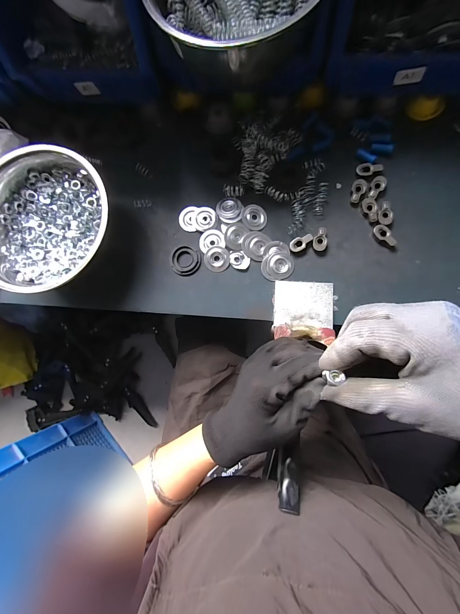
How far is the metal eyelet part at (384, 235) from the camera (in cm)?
34.9
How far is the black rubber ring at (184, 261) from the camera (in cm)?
37.9
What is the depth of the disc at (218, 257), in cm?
37.4
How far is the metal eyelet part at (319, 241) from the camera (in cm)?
36.0
